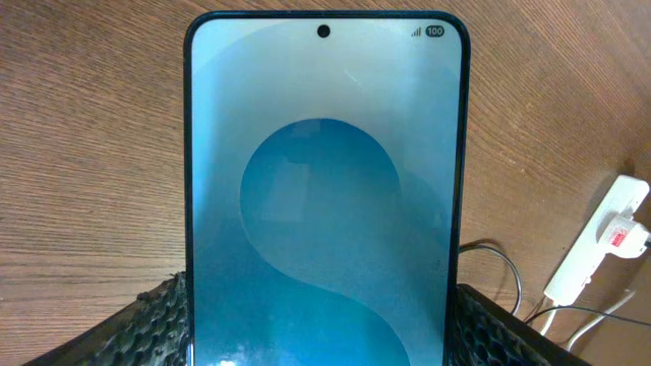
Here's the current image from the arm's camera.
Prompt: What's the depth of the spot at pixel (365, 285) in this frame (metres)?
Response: about 0.096 m

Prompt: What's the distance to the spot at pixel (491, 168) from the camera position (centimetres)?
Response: about 31.3 cm

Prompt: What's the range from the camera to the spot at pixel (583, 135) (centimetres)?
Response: about 37.2 cm

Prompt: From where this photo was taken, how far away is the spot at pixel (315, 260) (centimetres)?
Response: about 9.6 cm

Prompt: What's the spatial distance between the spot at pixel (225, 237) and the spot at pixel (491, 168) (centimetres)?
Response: about 28.8 cm

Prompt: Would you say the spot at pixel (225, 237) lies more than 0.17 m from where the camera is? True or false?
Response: false

